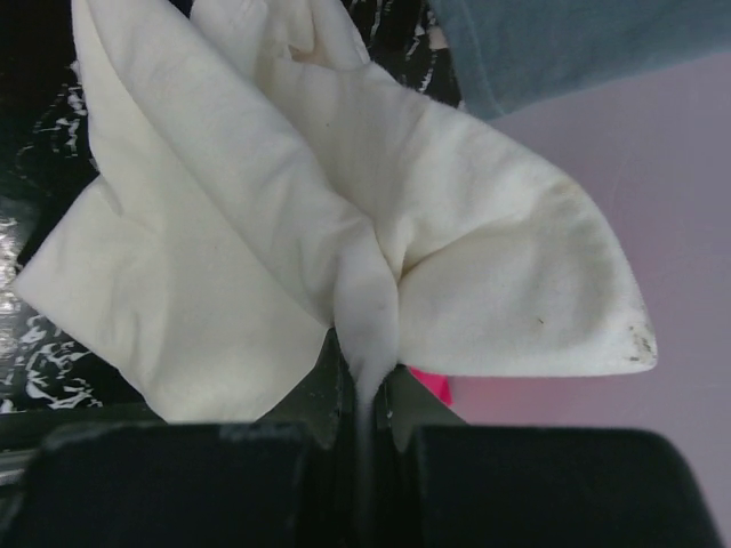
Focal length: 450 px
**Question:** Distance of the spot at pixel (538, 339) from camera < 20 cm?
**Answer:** Yes.

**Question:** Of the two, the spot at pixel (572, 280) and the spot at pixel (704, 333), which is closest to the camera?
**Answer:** The spot at pixel (572, 280).

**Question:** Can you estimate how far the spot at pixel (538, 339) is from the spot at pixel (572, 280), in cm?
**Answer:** About 2 cm.

